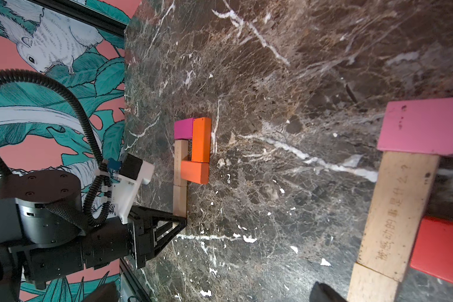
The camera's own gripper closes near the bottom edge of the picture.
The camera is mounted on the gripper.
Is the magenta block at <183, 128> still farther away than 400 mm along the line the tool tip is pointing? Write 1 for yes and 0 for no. 0
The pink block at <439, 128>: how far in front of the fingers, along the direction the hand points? Around 4.9 cm to go.
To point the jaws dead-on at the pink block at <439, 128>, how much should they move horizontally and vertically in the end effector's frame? You'd move 12.6 cm to the right and 6.3 cm up.
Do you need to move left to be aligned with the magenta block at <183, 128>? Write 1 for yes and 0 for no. 1
